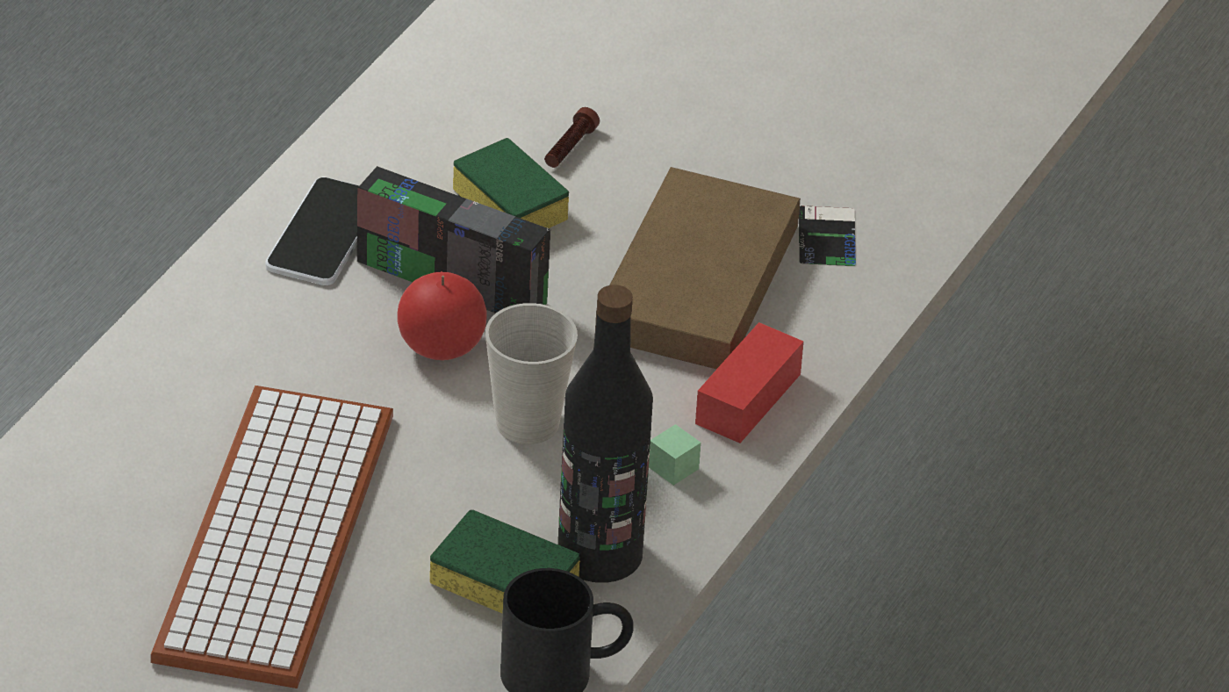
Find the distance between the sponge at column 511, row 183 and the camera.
459 centimetres
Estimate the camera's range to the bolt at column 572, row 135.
467 centimetres
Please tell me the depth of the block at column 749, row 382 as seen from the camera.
438 centimetres
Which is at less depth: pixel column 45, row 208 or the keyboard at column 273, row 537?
the keyboard at column 273, row 537
